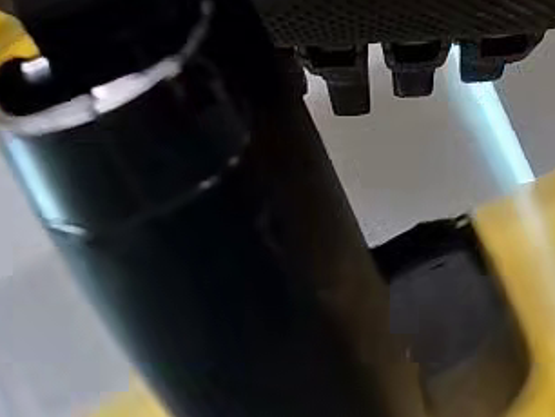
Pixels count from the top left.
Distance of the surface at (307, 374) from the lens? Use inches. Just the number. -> 2.3
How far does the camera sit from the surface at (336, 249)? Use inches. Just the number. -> 2.4
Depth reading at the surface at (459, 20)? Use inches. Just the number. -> 2.7
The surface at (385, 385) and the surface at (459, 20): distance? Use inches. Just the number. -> 1.8
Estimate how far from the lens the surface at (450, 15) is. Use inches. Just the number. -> 2.6
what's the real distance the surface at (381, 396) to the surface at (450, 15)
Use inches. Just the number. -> 1.9
